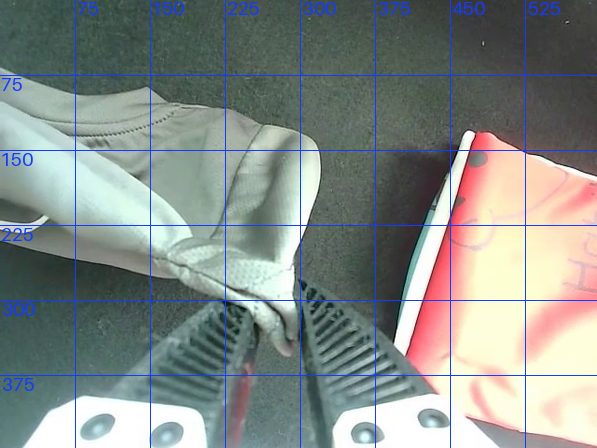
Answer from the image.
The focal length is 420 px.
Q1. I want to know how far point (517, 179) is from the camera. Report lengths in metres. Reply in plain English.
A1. In camera coordinates, point (517, 179) has a depth of 0.226 metres.

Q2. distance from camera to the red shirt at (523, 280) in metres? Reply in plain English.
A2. From the lens, the red shirt at (523, 280) is about 0.223 metres away.

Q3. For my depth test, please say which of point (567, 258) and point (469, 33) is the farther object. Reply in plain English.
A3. Of point (567, 258) and point (469, 33), the one with the larger depth is point (469, 33).

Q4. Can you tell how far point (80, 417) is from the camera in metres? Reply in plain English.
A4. The distance from the camera to point (80, 417) is 0.073 metres.

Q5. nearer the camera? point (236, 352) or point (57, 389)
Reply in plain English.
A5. Of point (236, 352) and point (57, 389), the camera is closer to point (236, 352).

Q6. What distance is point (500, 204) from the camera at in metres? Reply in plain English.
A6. From where the picture was taken, point (500, 204) is about 0.224 metres away.

